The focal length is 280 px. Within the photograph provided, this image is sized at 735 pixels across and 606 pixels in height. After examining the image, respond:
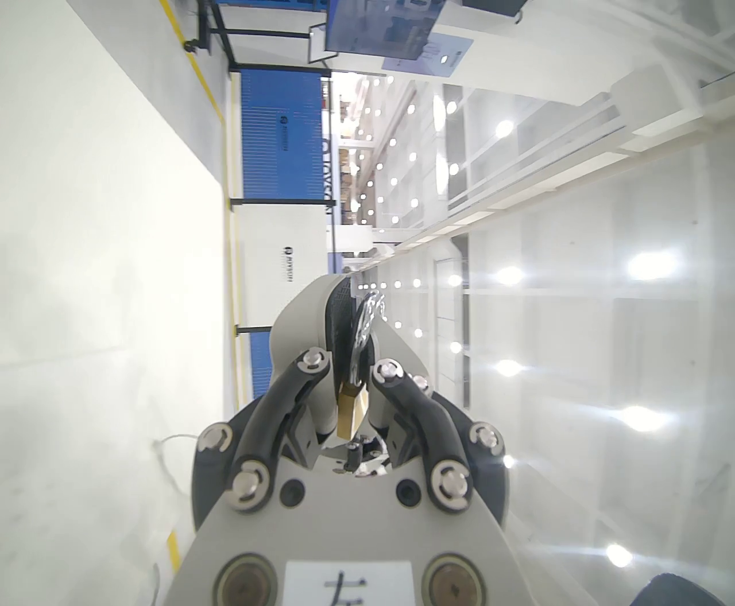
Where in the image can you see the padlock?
[350,407]

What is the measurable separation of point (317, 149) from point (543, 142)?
499.5 cm

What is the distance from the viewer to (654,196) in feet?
13.544

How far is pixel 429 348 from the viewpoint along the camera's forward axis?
9.351m

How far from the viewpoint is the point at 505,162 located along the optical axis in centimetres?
619.3

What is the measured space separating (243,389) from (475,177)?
23.828ft

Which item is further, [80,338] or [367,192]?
[367,192]

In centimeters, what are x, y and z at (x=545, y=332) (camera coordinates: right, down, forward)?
(424.1, 66.0, 605.6)

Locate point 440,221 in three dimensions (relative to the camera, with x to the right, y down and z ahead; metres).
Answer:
(2.457, -2.407, 8.012)

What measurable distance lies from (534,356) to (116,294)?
24.765ft

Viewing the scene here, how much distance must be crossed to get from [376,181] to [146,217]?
34.520 ft

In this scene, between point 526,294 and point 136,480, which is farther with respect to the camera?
point 526,294

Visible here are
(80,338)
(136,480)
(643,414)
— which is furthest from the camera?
(643,414)

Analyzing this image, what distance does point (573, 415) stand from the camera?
5.518 meters

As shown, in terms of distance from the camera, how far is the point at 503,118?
6.094 meters

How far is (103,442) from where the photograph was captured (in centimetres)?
24.9

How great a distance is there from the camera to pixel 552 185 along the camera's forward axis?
18.054ft

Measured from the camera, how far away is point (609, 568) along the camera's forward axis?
15.327 feet
